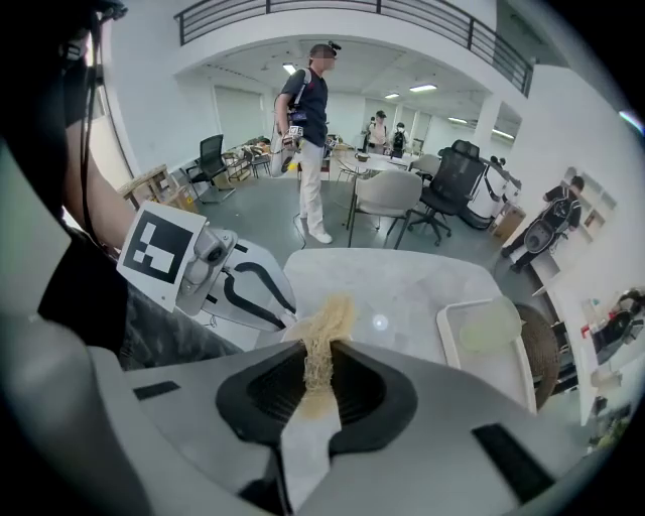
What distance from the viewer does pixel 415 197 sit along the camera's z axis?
858mm

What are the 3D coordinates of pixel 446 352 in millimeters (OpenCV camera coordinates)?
(226, 159, 206)

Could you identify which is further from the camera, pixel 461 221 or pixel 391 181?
pixel 461 221

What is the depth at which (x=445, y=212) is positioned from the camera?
1272mm

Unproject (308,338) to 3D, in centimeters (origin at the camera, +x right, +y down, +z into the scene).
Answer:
(-0.9, 5.1, 9.9)

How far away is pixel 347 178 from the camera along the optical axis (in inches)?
94.62

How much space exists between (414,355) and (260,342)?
26.7 cm

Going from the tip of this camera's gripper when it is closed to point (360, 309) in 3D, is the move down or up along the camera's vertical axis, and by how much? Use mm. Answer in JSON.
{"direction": "down", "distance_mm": 33}

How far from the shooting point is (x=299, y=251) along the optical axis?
1.211 ft

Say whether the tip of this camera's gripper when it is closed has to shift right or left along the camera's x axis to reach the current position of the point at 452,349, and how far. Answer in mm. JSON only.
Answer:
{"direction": "right", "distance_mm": 235}

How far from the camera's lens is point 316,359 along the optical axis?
0.095 meters

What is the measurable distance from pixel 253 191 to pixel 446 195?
2760 mm

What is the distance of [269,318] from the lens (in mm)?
170

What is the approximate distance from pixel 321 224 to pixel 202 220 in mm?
1328

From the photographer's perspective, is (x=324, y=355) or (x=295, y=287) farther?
(x=295, y=287)

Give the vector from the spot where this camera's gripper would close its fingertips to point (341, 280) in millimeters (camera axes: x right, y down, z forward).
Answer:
(48, -18, 210)

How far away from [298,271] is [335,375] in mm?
253

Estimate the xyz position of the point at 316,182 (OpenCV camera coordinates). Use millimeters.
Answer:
(-40, -697, 1215)

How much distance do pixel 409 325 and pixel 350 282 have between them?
14.4 cm

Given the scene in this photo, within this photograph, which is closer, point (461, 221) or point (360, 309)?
point (360, 309)

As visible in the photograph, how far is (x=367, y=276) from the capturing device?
324 mm

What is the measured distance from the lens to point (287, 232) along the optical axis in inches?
61.27

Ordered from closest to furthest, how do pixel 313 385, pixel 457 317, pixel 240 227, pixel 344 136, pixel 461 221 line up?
pixel 313 385
pixel 457 317
pixel 240 227
pixel 461 221
pixel 344 136

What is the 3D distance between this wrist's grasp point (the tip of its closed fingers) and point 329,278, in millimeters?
215

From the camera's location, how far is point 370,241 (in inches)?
57.69

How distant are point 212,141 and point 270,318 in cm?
248.0

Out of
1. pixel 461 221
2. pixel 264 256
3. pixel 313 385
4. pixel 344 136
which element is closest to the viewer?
pixel 313 385
